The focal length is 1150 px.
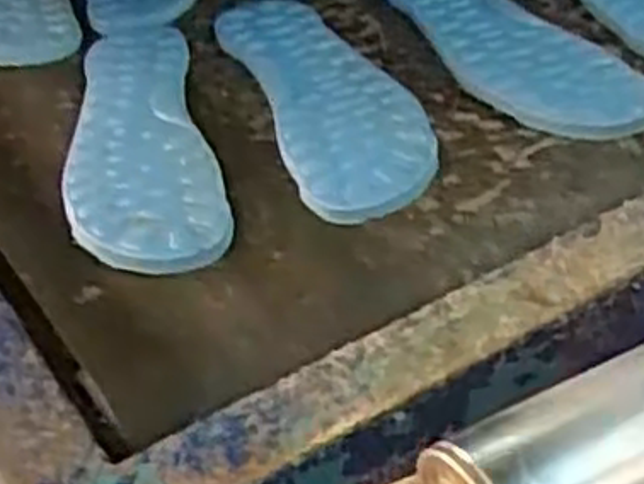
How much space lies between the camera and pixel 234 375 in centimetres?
50.2

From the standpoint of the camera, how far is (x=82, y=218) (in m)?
0.578

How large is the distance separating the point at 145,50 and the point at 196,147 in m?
0.120

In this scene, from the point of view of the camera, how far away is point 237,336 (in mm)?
518

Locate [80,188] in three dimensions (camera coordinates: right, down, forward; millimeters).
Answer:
(-125, -28, 607)

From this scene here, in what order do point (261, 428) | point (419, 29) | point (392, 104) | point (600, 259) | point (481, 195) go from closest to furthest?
point (261, 428) < point (600, 259) < point (481, 195) < point (392, 104) < point (419, 29)

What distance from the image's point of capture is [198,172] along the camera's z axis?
0.611 meters

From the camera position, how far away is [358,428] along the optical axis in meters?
0.458

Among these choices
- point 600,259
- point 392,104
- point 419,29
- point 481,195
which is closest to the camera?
point 600,259

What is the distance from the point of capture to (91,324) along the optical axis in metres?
0.540

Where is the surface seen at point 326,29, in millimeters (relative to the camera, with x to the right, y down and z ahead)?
(3, -131, 717)

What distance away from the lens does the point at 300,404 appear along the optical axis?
47.0cm

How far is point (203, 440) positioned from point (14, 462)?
2.93 inches

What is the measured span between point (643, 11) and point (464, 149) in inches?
6.89

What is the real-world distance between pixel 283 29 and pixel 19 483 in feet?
1.198

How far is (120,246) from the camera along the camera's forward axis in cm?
56.1

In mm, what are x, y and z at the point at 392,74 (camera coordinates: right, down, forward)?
(42, -99, 684)

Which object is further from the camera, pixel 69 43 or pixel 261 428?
pixel 69 43

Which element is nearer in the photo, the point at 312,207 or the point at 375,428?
the point at 375,428

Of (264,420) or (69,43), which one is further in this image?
(69,43)

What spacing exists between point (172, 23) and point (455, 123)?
214mm

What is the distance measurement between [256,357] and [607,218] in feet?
0.585

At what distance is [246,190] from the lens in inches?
24.04
